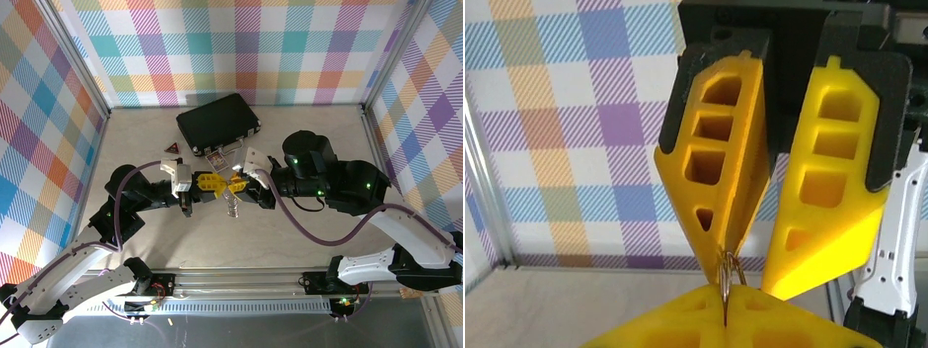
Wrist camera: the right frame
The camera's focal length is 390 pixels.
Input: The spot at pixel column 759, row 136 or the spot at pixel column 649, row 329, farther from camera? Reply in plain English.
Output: That would be the spot at pixel column 759, row 136.
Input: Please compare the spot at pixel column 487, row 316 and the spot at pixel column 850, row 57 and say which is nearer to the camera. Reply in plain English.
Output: Looks like the spot at pixel column 850, row 57.
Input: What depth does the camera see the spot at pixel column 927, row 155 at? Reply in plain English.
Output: Depth: 0.398 m.
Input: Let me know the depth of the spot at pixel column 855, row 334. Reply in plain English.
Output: I'd say 0.068 m.
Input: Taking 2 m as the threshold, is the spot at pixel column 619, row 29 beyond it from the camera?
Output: No.
